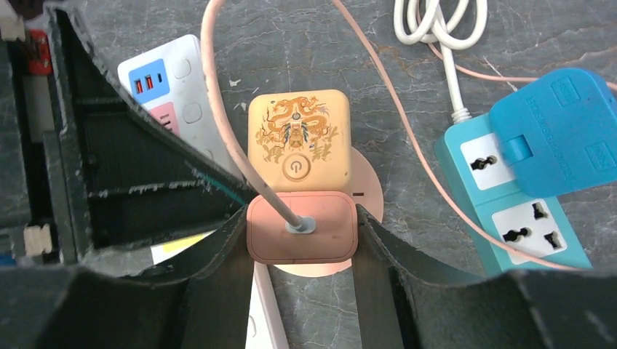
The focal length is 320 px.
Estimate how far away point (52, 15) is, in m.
0.115
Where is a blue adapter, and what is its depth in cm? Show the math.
Pixel: (554, 120)
Edge pixels: (543, 76), (575, 190)
Size in pixels = √((575 − 543)² + (190 − 76)²) = 118 px
Real size ≈ 6.4 cm
Distance = focal length × real size ÷ size in pixels = 320 × 6.4 ÷ 118 = 17.4 cm
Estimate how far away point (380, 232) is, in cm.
10.7
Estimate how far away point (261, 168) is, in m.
0.165
